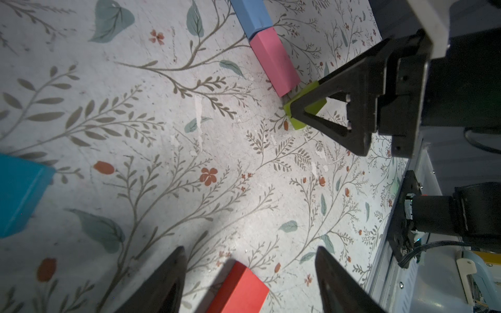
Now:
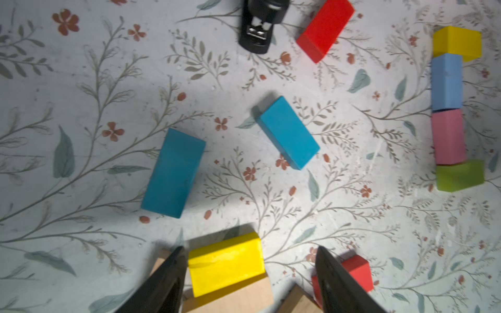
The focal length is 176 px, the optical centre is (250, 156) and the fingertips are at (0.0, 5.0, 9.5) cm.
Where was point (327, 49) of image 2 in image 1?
out of view
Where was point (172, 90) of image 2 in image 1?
out of view
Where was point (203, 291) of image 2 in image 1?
out of view
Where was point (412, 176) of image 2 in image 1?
[262, 124]
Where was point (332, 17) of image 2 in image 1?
out of view
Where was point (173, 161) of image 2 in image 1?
out of view
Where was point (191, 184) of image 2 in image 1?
out of view
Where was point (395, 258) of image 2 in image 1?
[286, 223]
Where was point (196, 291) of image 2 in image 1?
out of view
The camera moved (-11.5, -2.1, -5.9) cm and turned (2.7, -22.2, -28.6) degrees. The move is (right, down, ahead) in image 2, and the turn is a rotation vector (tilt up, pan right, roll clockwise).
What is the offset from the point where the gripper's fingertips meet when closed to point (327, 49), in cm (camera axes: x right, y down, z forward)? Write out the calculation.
Match in image 1: out of view, so can't triangulate
Depth by eye ≈ 16.5 cm
Right of the camera ≈ 7.3 cm
Down from the camera ≈ -9.4 cm
From the fingertips = (right, down, depth) - fingertips = (7.3, -9.4, 16.5) - (0.0, 5.0, 9.5) = (7.3, -14.4, 7.0) cm
Between the fingers? no
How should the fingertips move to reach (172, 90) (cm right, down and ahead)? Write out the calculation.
Match in image 1: out of view, so can't triangulate
Depth by eye ≈ 14.6 cm
Right of the camera ≈ -6.5 cm
Down from the camera ≈ -5.2 cm
From the fingertips = (right, down, depth) - fingertips = (-6.5, -5.2, 14.6) - (0.0, 5.0, 9.5) = (-6.5, -10.2, 5.1) cm
Between the fingers? no
